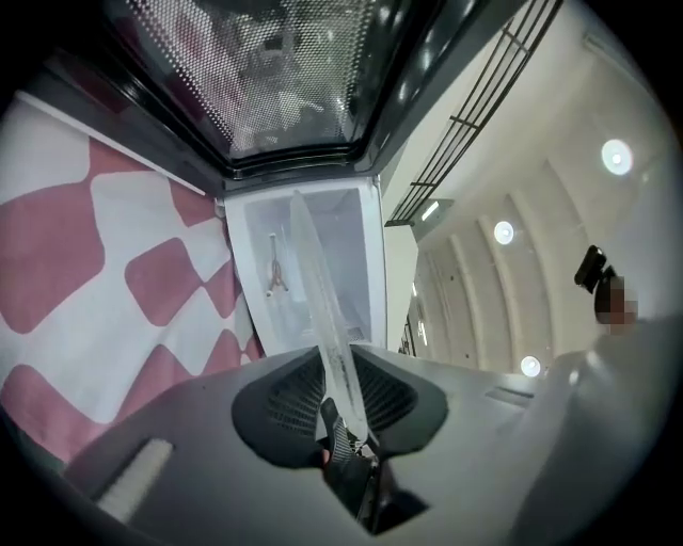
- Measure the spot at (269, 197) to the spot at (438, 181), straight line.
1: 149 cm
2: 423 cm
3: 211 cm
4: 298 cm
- 2
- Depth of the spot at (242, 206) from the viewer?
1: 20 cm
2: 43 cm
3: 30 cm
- 1
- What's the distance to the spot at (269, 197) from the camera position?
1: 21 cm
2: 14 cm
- 1
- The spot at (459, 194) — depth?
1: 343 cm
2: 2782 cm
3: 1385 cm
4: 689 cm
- 1
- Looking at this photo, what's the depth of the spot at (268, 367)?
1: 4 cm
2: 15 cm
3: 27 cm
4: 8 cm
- 4
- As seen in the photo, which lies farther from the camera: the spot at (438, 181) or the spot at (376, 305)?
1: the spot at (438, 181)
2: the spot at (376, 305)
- 1
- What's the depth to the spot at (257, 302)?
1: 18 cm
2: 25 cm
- 2
